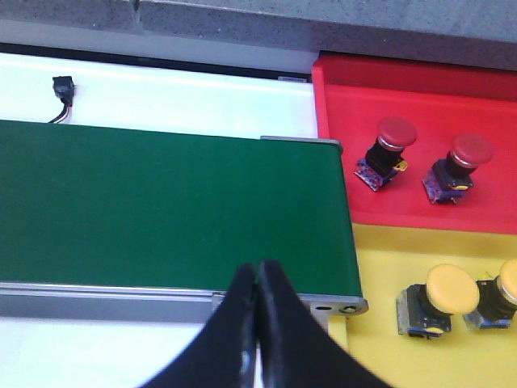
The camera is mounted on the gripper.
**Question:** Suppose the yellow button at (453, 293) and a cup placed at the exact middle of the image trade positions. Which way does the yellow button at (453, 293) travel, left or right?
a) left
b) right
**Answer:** a

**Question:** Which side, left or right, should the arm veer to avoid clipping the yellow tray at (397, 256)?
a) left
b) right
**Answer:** a

